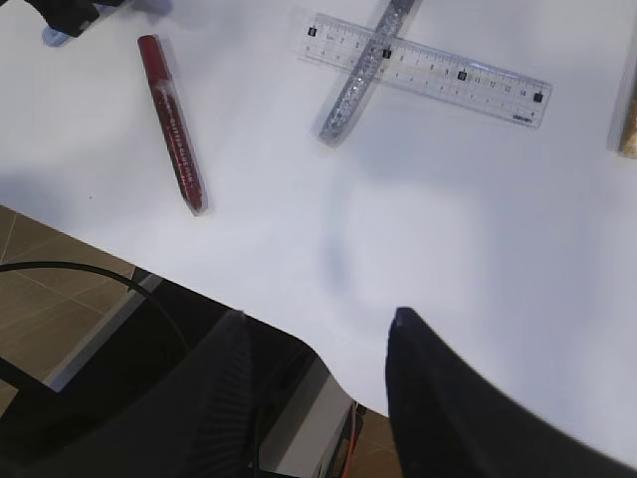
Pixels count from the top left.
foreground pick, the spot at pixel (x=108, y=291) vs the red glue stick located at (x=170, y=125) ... The red glue stick located at (x=170, y=125)
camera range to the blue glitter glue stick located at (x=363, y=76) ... 33 cm
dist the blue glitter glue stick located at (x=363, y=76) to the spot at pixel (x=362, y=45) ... 2 cm
